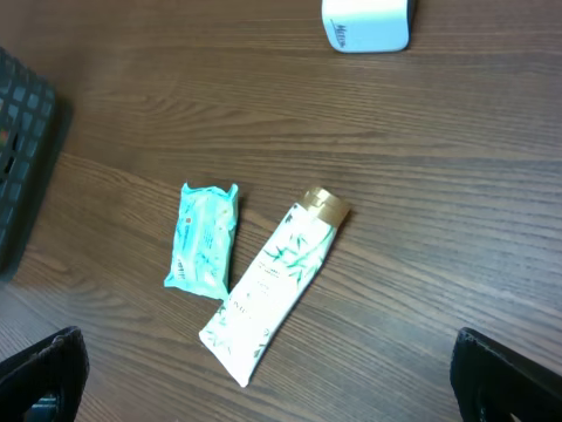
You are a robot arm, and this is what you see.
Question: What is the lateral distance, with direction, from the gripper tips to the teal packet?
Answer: Left by 0.071 m

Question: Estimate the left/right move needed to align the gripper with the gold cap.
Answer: Right by 0.052 m

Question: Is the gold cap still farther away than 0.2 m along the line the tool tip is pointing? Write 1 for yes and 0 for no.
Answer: 1

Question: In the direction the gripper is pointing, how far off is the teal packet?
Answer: Approx. 0.314 m

